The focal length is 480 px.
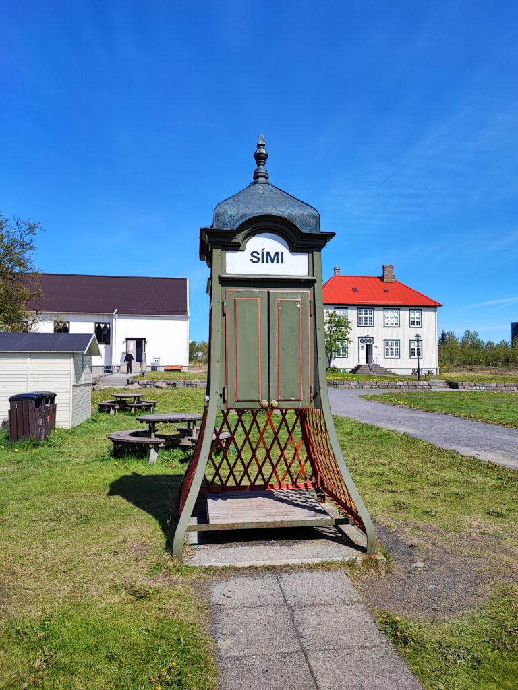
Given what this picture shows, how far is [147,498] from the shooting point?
6453mm

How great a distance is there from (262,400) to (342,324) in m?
39.9

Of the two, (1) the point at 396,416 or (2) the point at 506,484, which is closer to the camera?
(2) the point at 506,484

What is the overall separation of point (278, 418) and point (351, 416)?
2.38 meters

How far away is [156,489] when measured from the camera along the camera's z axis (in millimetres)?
6914

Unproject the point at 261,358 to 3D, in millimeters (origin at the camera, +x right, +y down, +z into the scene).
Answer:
(23, 130, 4758)

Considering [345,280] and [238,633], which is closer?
[238,633]

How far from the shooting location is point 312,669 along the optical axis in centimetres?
279

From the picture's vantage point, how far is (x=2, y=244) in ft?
89.4

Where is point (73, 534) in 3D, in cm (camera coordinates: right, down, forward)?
(-194, 199, 504)

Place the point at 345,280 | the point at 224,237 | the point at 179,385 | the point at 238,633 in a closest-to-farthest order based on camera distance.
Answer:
the point at 238,633 < the point at 224,237 < the point at 179,385 < the point at 345,280

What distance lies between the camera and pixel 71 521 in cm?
545

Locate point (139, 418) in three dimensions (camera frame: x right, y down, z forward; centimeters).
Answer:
(-207, 128, 833)

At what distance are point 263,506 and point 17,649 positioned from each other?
2772 mm

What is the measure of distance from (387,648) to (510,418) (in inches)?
575

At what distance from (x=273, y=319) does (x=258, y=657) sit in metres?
2.88

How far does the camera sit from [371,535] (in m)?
4.41

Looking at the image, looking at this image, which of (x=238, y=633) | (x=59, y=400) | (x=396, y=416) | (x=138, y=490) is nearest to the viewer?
(x=238, y=633)

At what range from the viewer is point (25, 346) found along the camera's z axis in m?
13.0

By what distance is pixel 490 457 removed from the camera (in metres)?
9.34

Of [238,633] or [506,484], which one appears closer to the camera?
[238,633]

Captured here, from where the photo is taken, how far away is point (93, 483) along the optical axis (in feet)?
23.8

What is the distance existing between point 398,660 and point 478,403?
67.3 ft
